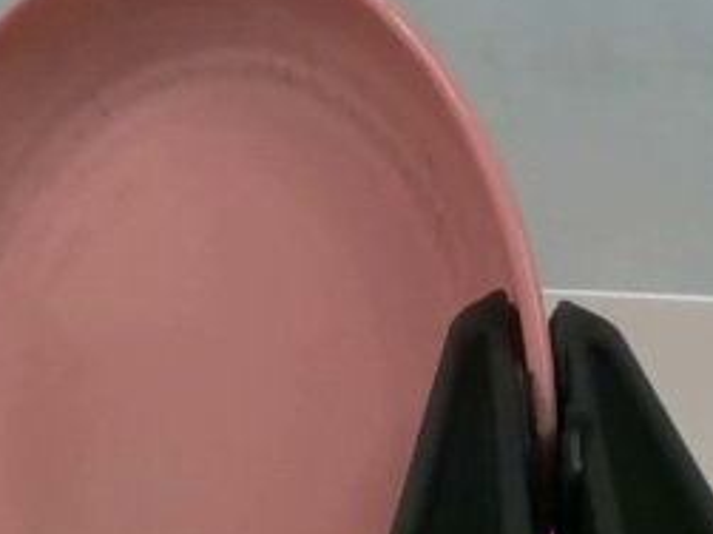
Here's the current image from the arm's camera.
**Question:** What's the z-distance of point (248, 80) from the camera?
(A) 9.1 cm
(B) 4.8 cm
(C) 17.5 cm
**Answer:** (C)

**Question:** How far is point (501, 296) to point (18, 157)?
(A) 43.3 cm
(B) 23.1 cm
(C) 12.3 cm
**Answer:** (C)

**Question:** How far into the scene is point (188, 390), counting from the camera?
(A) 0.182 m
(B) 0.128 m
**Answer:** (A)

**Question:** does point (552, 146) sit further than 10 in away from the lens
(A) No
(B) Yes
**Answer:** (B)

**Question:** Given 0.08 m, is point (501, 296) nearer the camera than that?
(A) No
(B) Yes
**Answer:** (A)

